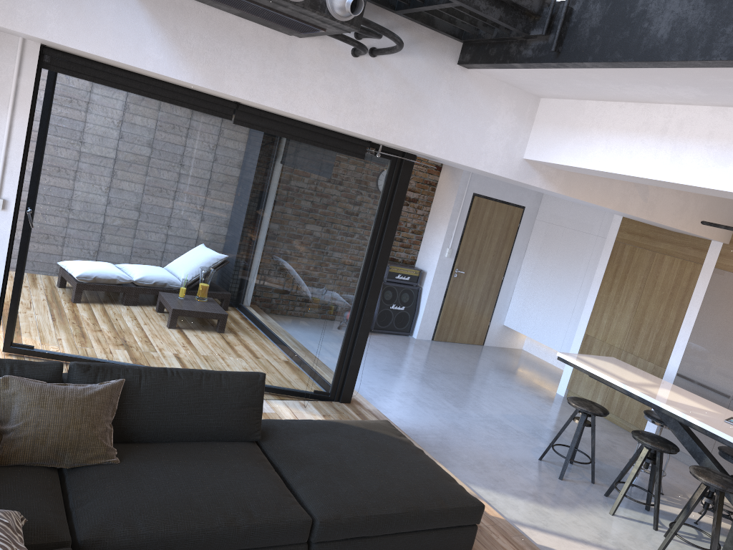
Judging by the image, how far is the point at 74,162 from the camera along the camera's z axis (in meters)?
4.32

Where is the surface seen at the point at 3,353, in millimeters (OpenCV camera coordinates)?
(-2573, 486, 4496)

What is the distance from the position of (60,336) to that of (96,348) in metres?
0.26

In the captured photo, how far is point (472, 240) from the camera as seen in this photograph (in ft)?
28.9

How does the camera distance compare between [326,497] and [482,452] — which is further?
[482,452]

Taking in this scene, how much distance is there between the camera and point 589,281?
27.4 ft

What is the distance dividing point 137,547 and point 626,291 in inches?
248

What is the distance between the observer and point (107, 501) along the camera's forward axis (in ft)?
8.04

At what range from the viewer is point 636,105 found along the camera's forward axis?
3949mm

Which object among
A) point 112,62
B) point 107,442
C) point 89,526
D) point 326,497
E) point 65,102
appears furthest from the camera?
point 65,102

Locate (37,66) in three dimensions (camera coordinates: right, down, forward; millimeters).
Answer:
(-1804, -1194, 3481)

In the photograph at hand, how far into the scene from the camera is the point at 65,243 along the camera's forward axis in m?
4.42

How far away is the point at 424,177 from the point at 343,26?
18.8 feet

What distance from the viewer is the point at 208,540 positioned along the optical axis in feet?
8.20

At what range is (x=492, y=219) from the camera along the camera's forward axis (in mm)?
8860

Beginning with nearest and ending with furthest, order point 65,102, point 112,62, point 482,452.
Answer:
point 112,62 → point 65,102 → point 482,452

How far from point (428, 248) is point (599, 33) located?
5631 mm

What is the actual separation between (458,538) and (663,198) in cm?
384

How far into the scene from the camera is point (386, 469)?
3314 mm

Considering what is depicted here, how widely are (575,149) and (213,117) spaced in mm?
2508

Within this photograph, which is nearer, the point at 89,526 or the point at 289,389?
the point at 89,526

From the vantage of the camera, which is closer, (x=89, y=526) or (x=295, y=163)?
(x=89, y=526)

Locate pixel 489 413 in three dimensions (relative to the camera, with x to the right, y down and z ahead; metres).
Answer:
(1.26, 1.31, 6.48)
